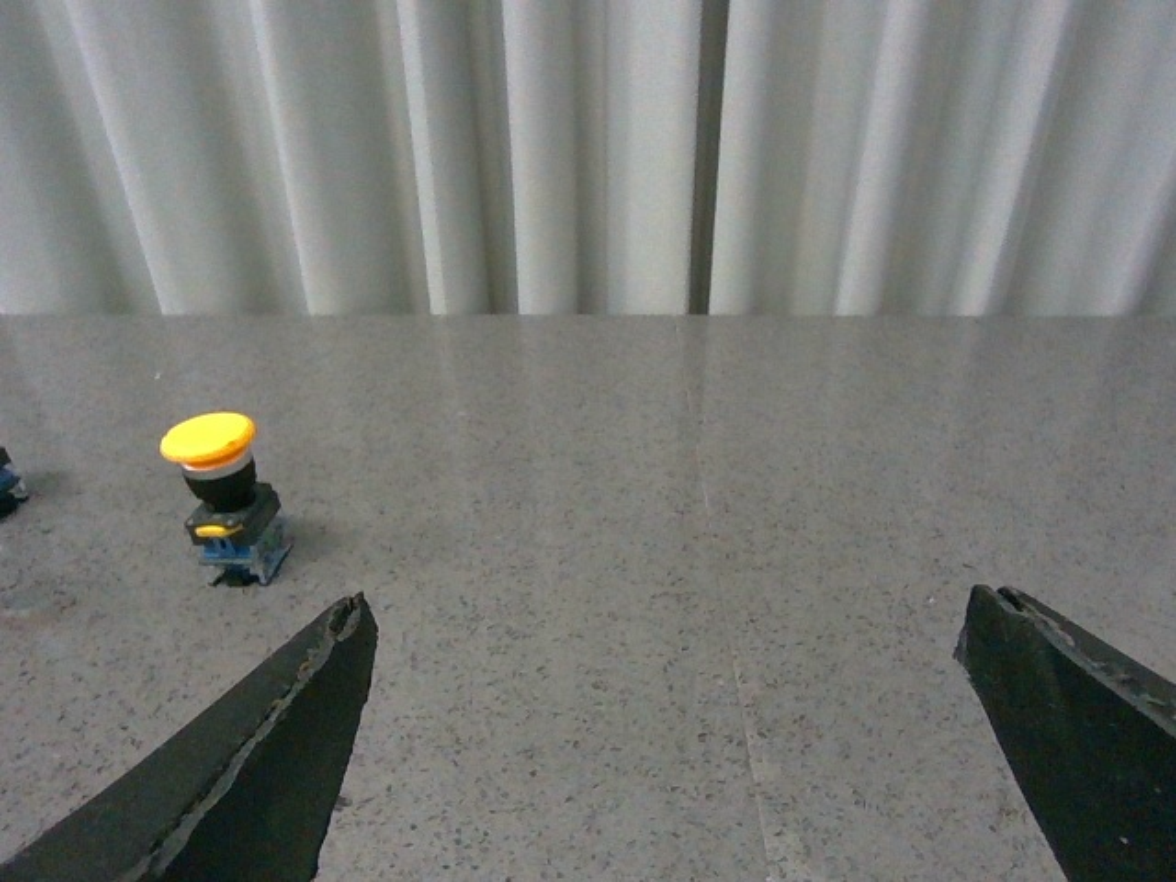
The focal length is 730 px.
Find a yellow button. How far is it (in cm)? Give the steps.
Location: (210, 440)
Opposite edges: (162, 440), (250, 440)
Size in pixels = 250 - 162 = 88 px
Actual size ~ 3.8 cm
Distance from the camera = focal length * actual size / size in pixels = 730 * 3.8 / 88 = 31.5 cm
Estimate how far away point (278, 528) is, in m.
0.360
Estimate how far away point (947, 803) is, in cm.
25.1
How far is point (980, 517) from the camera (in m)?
0.399
